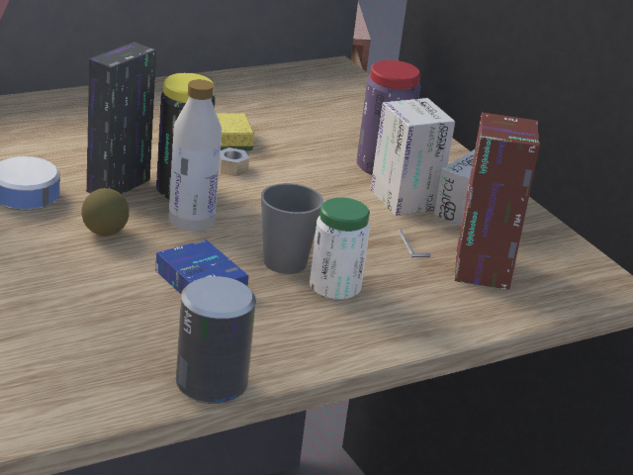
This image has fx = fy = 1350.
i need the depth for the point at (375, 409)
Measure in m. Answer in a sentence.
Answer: The point at (375, 409) is at a depth of 2.55 m.
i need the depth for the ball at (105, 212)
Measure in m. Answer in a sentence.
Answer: From the viewpoint of this photo, the ball at (105, 212) is 1.59 m away.
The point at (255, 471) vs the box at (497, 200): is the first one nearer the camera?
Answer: no
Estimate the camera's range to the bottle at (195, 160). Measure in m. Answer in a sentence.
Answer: Along the camera's viewing axis, the bottle at (195, 160) is 1.61 m out.
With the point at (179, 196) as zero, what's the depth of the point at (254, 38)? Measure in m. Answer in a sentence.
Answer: The distance from the camera to the point at (254, 38) minus the distance to the point at (179, 196) comes out to 0.46 m.
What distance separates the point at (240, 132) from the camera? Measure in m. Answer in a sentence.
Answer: In this image, the depth of the point at (240, 132) is roughly 1.85 m.
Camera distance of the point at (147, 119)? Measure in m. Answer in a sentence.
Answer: The point at (147, 119) sits 1.70 m from the camera.
